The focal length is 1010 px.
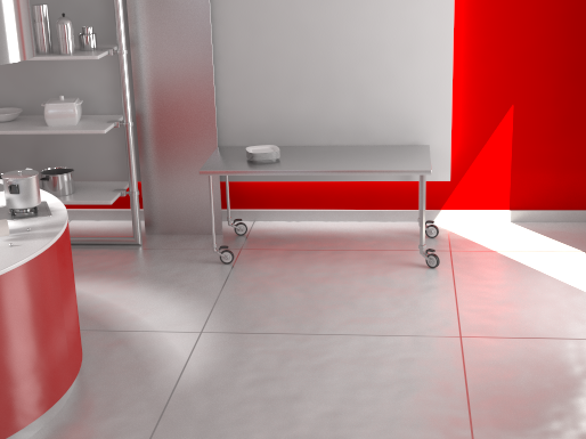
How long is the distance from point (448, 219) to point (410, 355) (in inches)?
96.9

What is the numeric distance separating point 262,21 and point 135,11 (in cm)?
91

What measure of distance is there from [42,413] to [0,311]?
0.62 metres

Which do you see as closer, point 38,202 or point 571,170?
point 38,202

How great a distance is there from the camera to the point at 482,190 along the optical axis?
7.73 metres

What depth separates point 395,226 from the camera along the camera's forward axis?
305 inches

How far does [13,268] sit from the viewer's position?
4.48 m

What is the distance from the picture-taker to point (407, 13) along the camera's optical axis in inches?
280

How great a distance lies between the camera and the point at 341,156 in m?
7.06

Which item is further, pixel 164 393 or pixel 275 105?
pixel 275 105

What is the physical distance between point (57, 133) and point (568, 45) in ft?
12.1

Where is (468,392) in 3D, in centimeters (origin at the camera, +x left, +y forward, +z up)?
(-88, 508, -87)

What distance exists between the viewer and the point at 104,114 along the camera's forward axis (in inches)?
298

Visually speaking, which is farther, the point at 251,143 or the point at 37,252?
the point at 251,143

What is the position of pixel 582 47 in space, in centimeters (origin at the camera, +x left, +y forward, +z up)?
(-208, 734, 123)

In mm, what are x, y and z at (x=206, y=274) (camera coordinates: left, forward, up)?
(585, 6848, -373)

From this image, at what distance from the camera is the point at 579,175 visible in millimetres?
7614

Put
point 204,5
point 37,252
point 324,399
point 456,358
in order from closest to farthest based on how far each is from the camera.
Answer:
1. point 37,252
2. point 324,399
3. point 456,358
4. point 204,5

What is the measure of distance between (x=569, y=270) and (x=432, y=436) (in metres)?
2.45

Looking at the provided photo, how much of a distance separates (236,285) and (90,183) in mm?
1695

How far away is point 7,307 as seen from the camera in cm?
447

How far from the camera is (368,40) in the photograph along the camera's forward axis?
283 inches

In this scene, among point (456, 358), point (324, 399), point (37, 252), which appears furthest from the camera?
point (456, 358)
